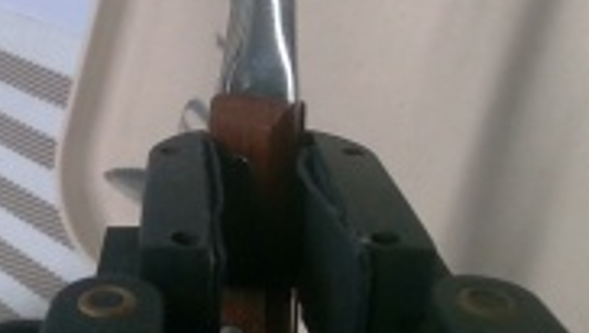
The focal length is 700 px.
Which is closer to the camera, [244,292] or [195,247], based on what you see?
[195,247]

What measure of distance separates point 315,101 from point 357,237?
0.380 feet

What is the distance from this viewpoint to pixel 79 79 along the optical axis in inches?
8.53

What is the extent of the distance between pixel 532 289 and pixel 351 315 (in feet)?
0.335

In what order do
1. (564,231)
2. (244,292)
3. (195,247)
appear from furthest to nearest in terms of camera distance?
(564,231), (244,292), (195,247)

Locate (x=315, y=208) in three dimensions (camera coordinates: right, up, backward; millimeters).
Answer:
(2, -5, -90)

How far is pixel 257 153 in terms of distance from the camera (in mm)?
94

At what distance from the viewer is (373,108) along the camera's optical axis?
184 millimetres

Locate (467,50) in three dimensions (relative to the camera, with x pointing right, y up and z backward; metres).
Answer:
(0.040, 0.028, -0.174)

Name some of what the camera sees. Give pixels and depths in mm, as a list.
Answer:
- handle [250, 250]: 95 mm

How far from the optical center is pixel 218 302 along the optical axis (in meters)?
0.075

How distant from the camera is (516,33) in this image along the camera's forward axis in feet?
0.554

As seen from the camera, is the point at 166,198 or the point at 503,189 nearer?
the point at 166,198

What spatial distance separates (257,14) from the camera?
0.093 m

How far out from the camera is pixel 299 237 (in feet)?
0.313

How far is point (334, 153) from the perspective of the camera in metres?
0.098

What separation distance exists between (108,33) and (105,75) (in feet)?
0.045
